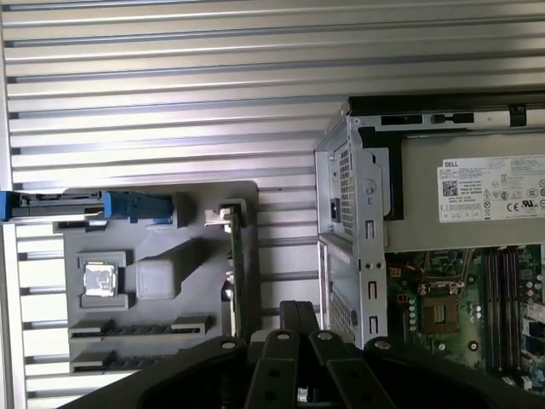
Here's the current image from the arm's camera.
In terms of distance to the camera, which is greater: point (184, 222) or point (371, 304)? point (184, 222)
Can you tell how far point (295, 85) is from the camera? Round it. 15 inches
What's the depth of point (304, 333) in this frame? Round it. 5 inches
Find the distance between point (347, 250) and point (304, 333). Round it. 5 inches
